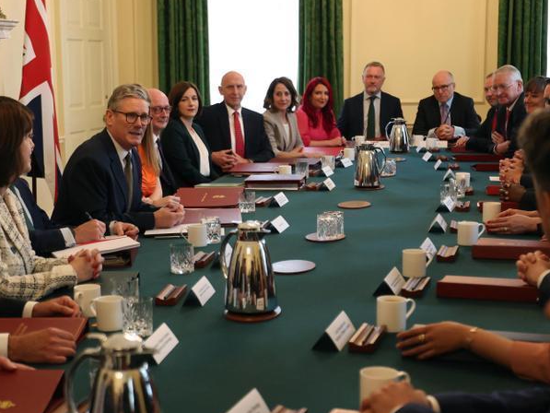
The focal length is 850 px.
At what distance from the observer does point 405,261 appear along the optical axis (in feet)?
8.89

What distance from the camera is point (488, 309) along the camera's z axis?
2.41 m

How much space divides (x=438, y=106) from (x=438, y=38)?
95 centimetres

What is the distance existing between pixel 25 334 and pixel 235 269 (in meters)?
0.58

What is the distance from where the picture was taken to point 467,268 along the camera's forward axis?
9.53 ft

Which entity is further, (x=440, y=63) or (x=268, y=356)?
(x=440, y=63)

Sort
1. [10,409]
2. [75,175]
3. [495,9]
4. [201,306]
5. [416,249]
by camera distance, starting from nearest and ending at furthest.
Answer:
[10,409] < [201,306] < [416,249] < [75,175] < [495,9]

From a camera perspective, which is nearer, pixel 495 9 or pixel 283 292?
pixel 283 292

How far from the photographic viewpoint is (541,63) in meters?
8.18

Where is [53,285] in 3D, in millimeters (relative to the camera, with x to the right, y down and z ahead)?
(-674, 241, 2535)

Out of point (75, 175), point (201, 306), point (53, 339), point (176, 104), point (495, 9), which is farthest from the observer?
point (495, 9)

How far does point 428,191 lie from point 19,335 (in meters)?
3.02

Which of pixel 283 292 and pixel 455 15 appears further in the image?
pixel 455 15

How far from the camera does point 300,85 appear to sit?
28.4 ft

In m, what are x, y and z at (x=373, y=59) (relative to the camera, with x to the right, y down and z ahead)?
(0.99, -1.49, 8.67)

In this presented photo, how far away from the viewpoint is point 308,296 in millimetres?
2523

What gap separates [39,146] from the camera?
646 centimetres

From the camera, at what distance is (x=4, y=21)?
629cm

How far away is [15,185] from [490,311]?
6.30 feet

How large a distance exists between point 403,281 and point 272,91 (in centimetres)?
448

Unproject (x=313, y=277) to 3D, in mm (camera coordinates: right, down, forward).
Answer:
(122, 226, 2750)

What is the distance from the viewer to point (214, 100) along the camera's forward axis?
357 inches

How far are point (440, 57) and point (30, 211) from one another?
5.89m
